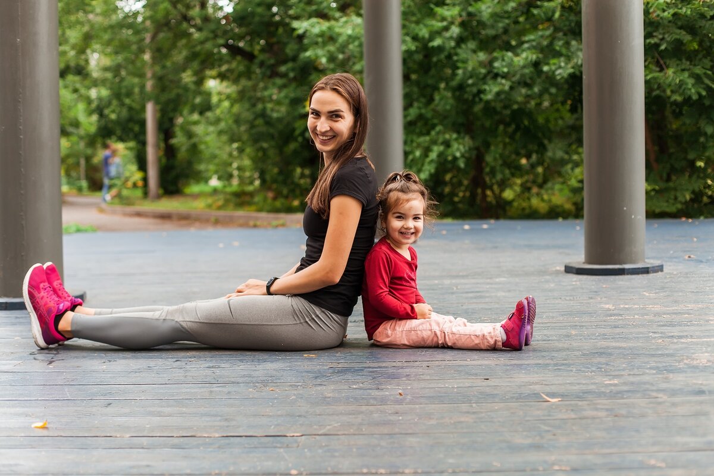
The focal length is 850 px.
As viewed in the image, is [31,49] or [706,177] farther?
[706,177]

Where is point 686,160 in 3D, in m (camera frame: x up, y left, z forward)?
(1.10, -4.68, 12.10)

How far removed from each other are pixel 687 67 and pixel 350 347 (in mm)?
8034

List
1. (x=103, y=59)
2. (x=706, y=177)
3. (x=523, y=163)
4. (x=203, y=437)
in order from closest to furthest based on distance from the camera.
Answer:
1. (x=203, y=437)
2. (x=706, y=177)
3. (x=523, y=163)
4. (x=103, y=59)

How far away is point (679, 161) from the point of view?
12.2 metres

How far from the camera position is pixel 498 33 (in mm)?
12797

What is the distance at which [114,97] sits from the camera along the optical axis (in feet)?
67.1

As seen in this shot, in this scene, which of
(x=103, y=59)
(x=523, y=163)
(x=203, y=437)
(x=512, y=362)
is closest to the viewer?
(x=203, y=437)

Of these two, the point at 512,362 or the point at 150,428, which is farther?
the point at 512,362

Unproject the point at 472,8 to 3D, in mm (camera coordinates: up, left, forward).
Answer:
(3392, -1698, 12570)

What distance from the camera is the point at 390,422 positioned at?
2.62 metres

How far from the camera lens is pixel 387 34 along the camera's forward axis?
27.6 feet

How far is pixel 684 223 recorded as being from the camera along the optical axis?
10852 mm

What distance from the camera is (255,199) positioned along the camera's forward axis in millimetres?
18875

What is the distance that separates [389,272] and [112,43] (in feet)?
49.2

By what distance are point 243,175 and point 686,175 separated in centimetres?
1006

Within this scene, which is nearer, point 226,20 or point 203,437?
point 203,437

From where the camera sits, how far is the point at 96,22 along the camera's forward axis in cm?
1858

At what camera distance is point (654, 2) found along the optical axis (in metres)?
8.37

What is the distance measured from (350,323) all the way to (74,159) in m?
39.2

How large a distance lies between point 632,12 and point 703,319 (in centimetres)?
281

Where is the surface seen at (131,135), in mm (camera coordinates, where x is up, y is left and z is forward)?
(3485, 7692, 29109)

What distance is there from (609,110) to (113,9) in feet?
44.6
